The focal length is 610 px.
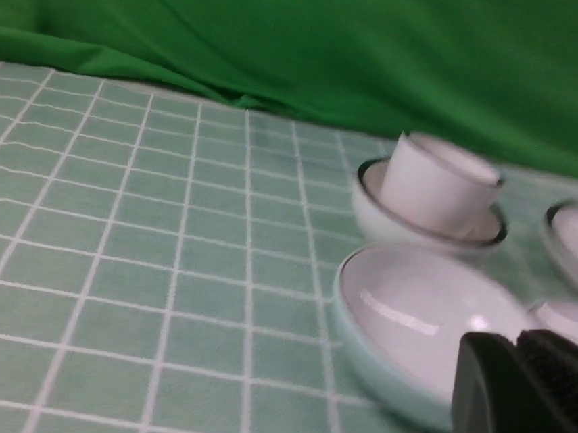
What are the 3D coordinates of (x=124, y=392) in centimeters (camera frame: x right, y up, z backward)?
(-7.7, -8.3, -28.5)

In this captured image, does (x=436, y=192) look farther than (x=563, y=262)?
No

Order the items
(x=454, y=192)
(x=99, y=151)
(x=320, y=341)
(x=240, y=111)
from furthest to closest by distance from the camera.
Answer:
(x=240, y=111), (x=99, y=151), (x=454, y=192), (x=320, y=341)

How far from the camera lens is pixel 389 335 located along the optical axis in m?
0.372

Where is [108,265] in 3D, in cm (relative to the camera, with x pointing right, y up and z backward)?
(-10.7, -2.9, -35.9)

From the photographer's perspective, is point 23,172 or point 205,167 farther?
point 205,167

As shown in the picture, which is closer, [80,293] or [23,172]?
[80,293]

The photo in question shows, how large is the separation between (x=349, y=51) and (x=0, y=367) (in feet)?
1.528

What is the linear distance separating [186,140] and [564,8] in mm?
410

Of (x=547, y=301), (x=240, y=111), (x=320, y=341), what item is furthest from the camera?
(x=240, y=111)

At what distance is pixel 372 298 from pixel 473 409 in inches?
10.90

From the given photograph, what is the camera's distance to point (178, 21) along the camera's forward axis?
60.1cm

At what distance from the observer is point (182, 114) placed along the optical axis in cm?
57.7

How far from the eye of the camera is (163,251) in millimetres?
387

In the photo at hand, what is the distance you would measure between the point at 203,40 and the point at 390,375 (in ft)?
1.397

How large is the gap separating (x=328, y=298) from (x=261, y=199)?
11.8 centimetres

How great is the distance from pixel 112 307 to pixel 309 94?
15.05 inches

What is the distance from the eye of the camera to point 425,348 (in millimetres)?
373

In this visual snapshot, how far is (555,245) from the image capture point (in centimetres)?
51.7

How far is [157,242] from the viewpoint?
15.47 inches

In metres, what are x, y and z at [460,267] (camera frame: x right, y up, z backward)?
(0.109, -0.032, -0.393)

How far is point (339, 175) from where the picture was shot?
0.557 metres

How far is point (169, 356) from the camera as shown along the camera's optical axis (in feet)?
1.025
